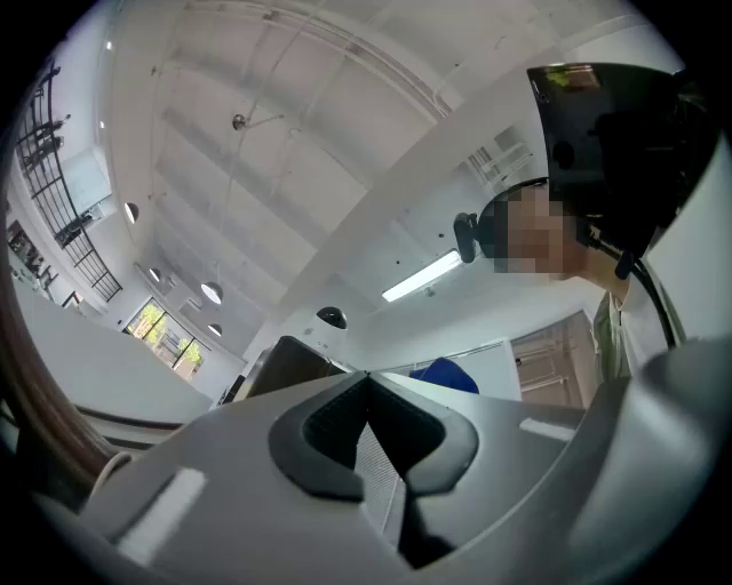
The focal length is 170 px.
* **est. distance pixel column 341, row 281 to pixel column 326, row 351 (meters):** 3.5
* **farther of pixel column 402, row 272 and pixel column 321, row 429:** pixel column 402, row 272
* **closer: pixel column 341, row 281 or pixel column 372, row 169:** pixel column 372, row 169
* **camera depth of pixel column 239, row 197 (meters):** 2.4
* **nearest to cam (pixel column 456, row 291|pixel column 326, row 351):** pixel column 326, row 351
